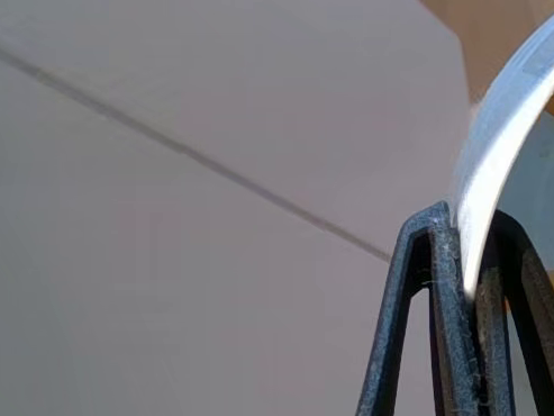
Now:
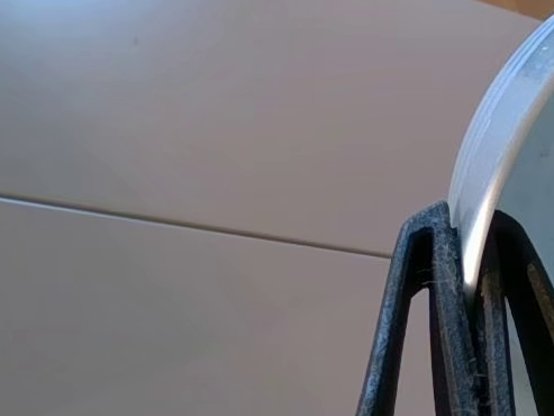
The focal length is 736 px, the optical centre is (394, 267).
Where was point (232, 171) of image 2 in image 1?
[55, 26]
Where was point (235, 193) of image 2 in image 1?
[52, 51]
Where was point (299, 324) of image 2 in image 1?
[88, 214]
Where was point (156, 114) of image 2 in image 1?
out of view
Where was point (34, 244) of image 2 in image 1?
out of view
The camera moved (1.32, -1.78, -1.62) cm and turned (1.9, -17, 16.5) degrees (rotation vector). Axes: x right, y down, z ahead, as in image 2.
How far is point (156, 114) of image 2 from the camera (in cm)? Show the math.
Same point in image 1: out of view, so can't triangulate
Depth ≈ 46.0 cm
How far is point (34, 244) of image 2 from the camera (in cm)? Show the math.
Same point in image 1: out of view, so can't triangulate
Depth ≈ 36.9 cm
